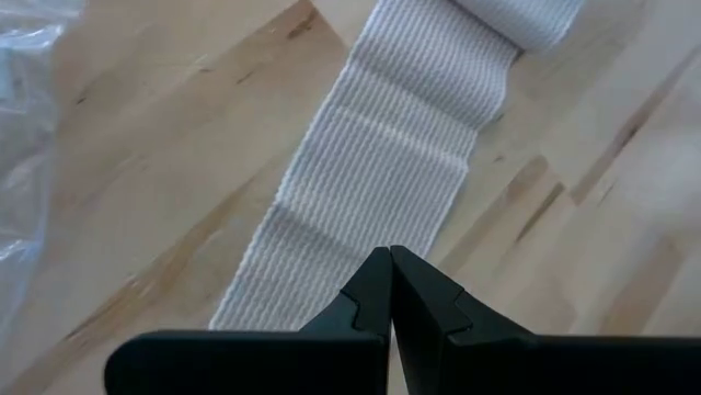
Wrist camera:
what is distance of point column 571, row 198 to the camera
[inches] roughly 8 in
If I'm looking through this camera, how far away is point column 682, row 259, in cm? roughly 23 cm
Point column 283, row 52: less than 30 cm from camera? yes
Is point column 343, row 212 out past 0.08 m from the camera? yes
